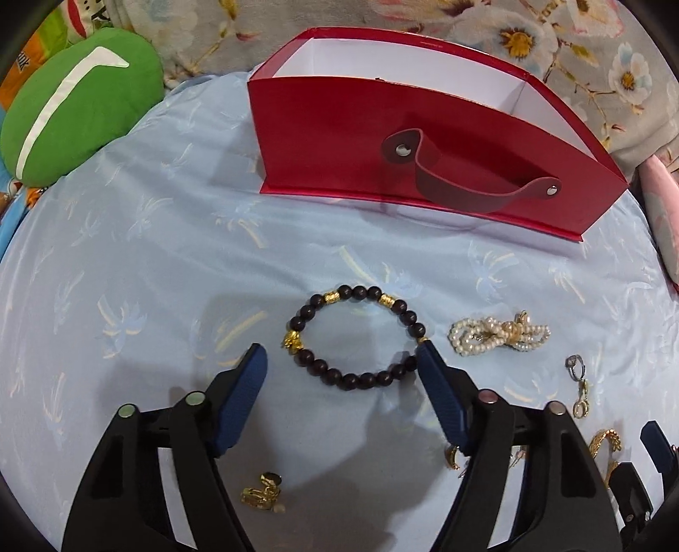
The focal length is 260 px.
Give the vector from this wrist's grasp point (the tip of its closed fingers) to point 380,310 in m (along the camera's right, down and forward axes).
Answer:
(0.023, -0.016, 0.009)

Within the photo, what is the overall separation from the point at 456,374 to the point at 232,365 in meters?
0.102

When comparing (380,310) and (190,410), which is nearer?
(190,410)

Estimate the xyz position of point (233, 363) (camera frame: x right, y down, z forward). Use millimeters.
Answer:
(-53, 44, 118)

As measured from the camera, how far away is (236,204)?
176 mm

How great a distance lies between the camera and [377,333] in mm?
133

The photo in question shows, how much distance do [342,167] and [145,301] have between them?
15.7 cm

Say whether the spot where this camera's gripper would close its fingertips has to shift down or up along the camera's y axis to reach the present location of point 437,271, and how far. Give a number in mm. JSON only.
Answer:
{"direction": "up", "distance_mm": 38}

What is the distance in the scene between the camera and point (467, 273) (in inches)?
6.18

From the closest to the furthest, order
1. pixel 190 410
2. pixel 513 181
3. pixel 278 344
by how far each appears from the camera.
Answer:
pixel 190 410
pixel 278 344
pixel 513 181

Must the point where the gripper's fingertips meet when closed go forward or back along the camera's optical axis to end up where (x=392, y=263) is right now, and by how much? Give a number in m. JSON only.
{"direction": "forward", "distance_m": 0.026}

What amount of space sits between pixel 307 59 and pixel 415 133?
0.766ft

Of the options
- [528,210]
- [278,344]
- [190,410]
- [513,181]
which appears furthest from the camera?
[528,210]

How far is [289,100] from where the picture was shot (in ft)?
0.407

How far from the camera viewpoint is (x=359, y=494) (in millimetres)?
88

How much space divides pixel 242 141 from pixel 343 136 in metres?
0.137

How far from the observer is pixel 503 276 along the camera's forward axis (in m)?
0.158

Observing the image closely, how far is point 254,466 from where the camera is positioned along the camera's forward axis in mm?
91

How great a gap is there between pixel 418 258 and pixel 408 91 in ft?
0.335

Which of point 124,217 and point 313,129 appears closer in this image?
point 313,129

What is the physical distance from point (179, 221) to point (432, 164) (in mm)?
181

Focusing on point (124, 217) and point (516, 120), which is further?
point (124, 217)

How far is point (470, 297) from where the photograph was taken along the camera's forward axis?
148 millimetres

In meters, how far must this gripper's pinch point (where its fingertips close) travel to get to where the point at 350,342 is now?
0.006

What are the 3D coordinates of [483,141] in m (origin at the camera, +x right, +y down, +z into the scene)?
(0.091, -0.085, 0.131)

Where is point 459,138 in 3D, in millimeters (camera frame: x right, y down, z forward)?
(75, -85, 134)

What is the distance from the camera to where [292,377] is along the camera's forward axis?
0.117 metres
